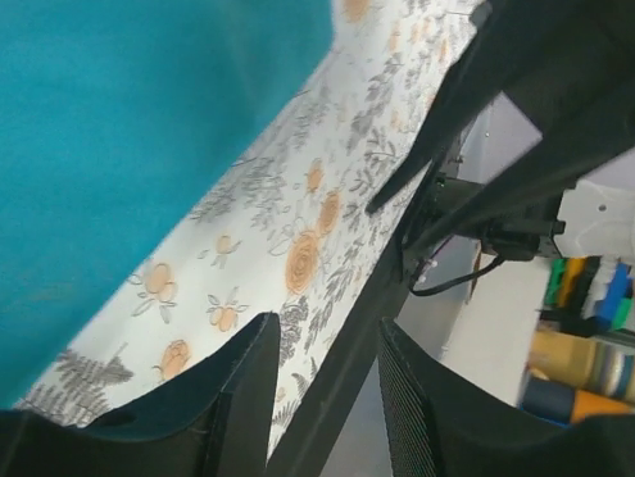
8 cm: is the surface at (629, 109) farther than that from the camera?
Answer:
yes
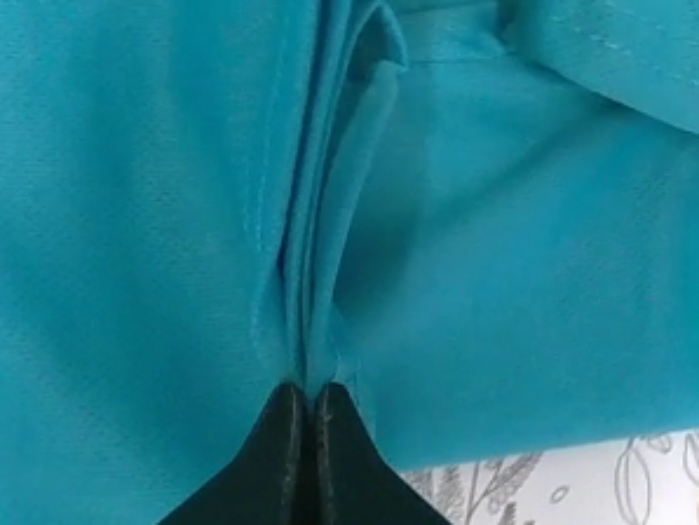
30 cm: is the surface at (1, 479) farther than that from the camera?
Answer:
no
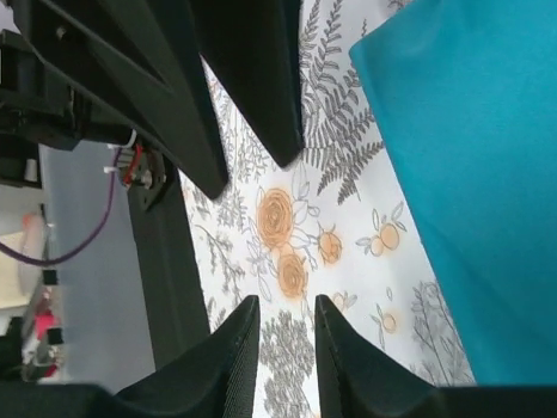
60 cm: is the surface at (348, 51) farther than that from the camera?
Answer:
no
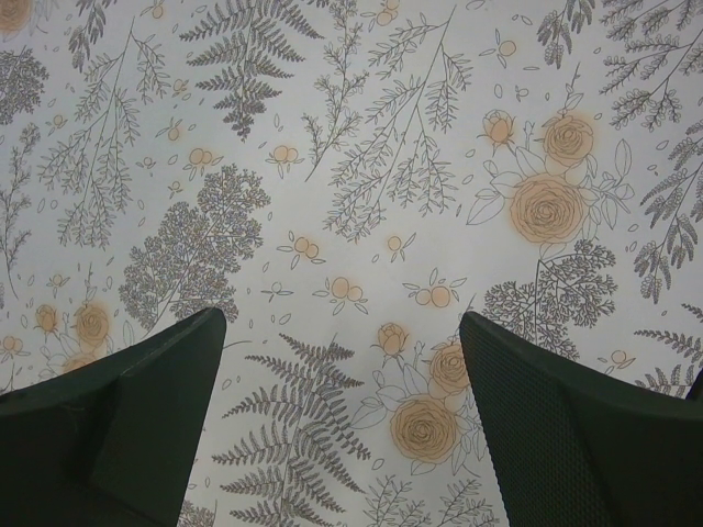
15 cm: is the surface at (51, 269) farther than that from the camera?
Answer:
yes
